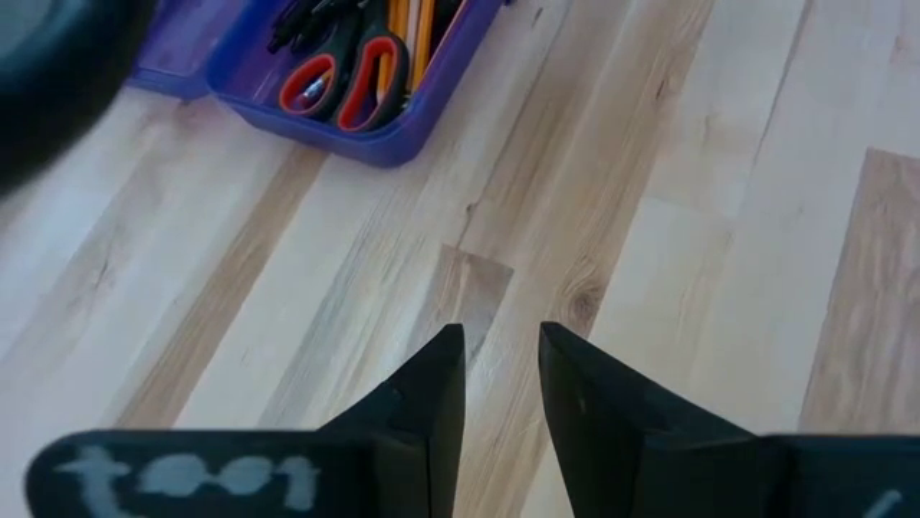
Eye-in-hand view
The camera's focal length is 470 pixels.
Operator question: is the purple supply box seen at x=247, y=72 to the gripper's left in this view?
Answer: yes
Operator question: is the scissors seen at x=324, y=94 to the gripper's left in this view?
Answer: yes
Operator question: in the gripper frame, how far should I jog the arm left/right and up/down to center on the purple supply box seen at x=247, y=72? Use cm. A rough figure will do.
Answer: left: 15 centimeters, up: 7 centimeters
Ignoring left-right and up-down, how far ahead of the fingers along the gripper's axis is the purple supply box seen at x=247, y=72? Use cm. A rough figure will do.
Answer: 22 centimeters
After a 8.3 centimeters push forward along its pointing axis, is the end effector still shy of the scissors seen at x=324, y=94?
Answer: yes
